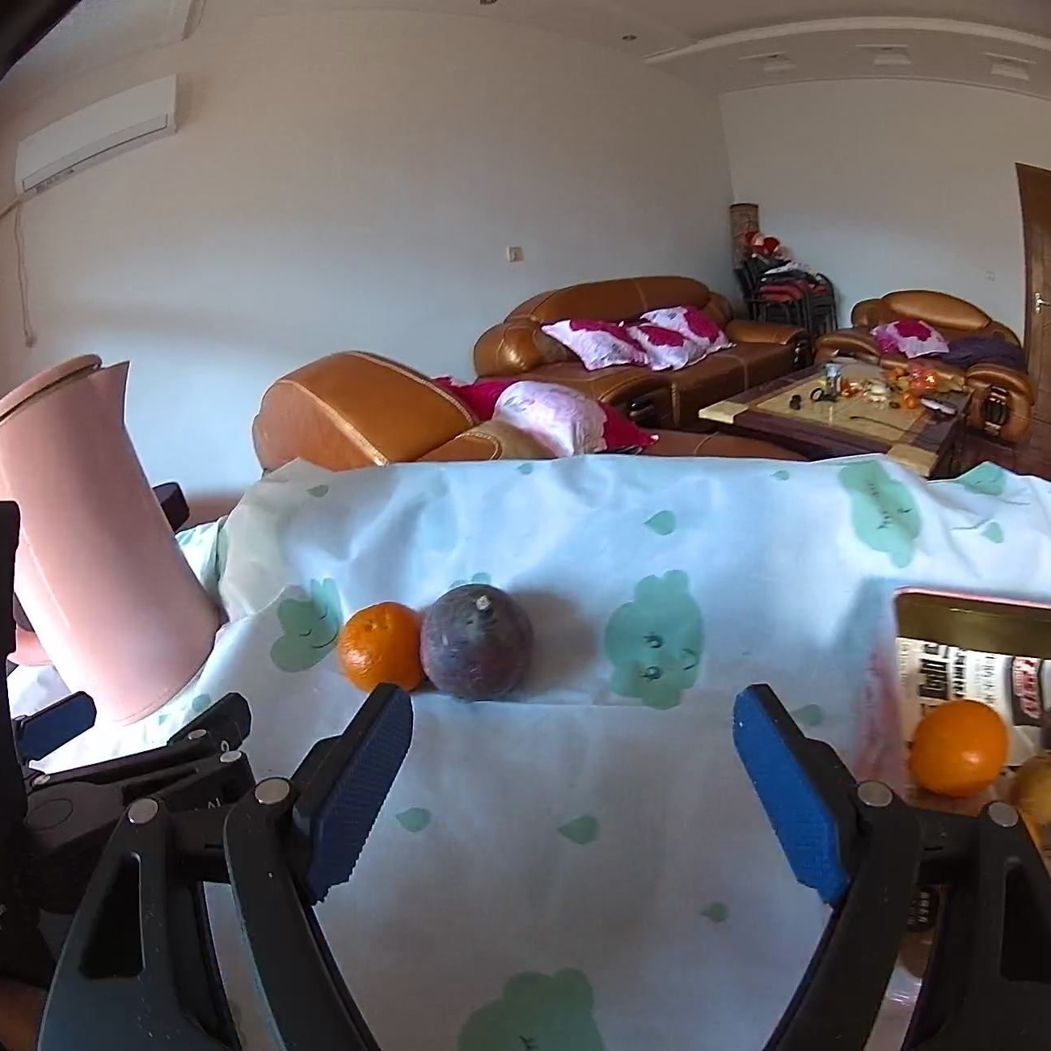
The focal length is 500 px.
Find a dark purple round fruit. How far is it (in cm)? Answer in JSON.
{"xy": [476, 636], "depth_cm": 19.3}
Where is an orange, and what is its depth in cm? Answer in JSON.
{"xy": [961, 739], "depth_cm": 12.1}
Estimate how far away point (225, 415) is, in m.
1.73
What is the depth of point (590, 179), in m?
2.55
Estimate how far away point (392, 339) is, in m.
2.16
